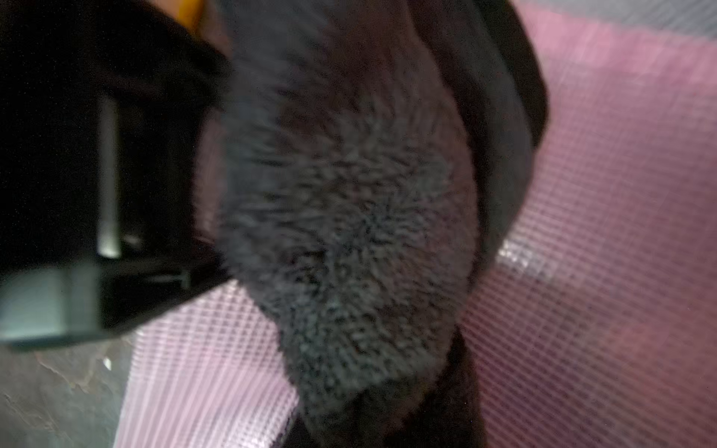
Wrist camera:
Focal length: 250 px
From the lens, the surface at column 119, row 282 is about 57 mm away.
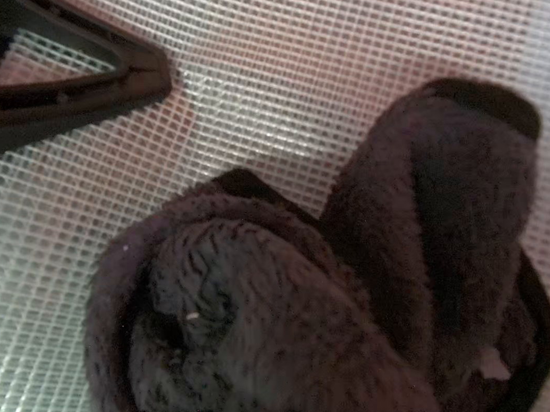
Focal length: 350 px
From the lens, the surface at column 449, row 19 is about 102 mm away.
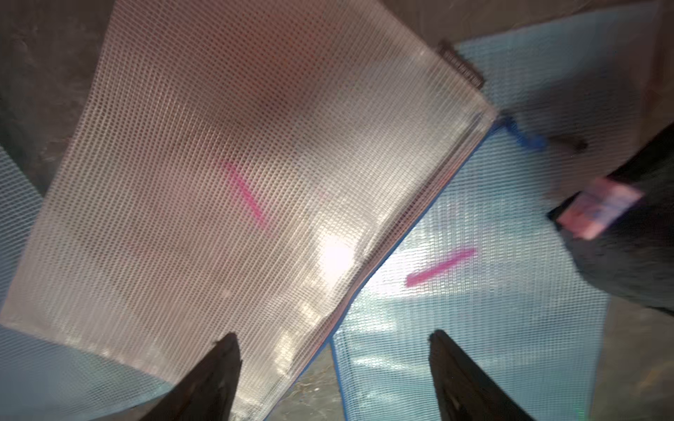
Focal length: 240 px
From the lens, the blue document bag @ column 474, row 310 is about 203 mm away.
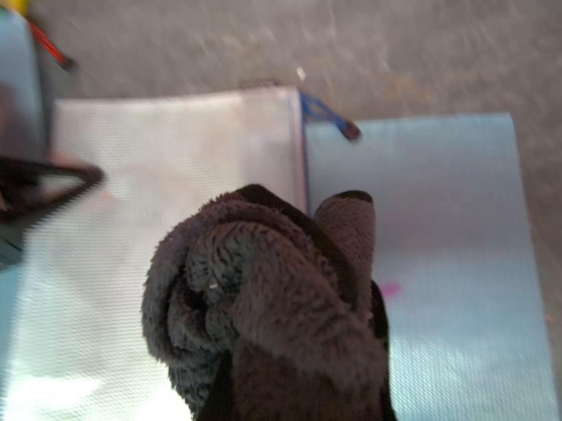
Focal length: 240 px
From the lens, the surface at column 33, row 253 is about 206 mm away.
